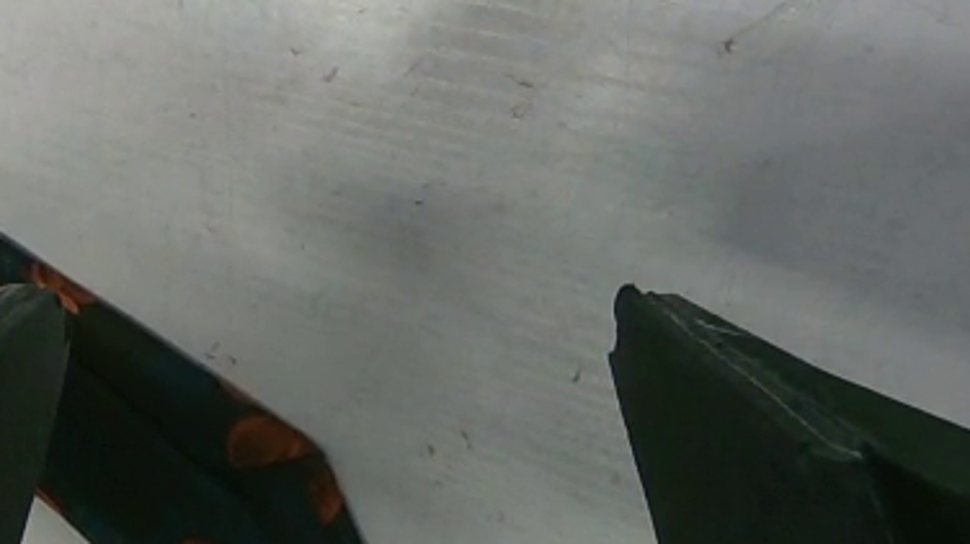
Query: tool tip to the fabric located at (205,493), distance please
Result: Estimated at 10.9 cm.
